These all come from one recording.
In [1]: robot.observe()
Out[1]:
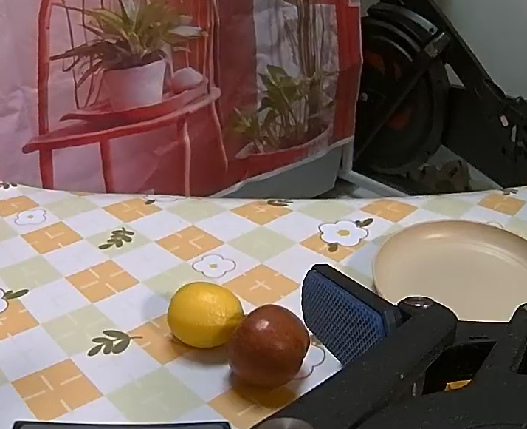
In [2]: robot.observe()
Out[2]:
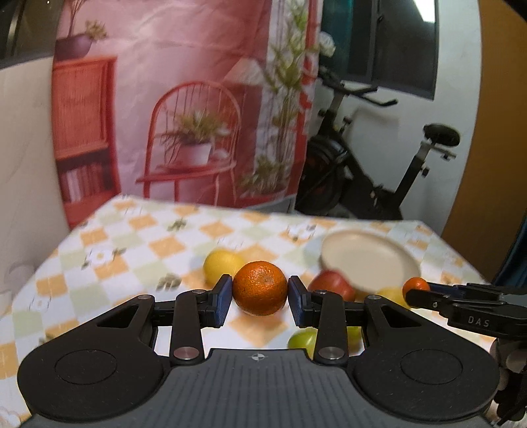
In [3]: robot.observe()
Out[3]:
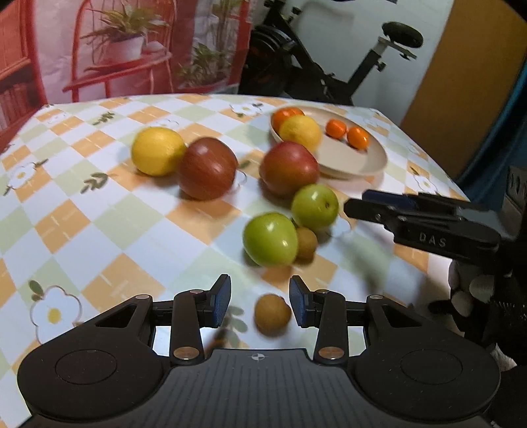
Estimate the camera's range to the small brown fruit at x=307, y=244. 0.218 m
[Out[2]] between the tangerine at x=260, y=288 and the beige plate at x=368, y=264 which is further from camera the beige plate
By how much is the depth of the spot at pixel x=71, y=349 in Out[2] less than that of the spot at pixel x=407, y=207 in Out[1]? 0.635 m
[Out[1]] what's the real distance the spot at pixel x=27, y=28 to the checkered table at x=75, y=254 0.484 m
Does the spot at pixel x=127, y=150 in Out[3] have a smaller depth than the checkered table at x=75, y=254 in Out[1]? yes
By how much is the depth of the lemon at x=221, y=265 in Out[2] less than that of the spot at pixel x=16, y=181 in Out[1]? 0.616 m
